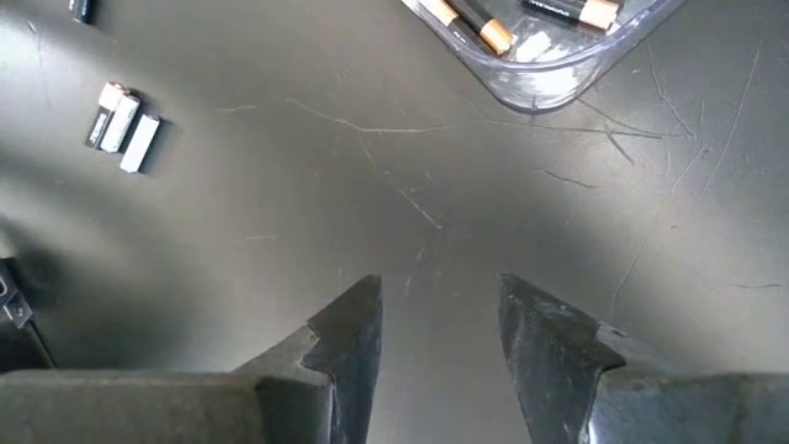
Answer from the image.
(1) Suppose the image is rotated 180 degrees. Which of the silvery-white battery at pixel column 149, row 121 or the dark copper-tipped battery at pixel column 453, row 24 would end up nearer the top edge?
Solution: the silvery-white battery
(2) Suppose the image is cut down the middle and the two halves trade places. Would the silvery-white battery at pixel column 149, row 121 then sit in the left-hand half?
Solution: no
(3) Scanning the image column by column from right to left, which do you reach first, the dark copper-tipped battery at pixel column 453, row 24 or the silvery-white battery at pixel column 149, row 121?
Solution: the dark copper-tipped battery
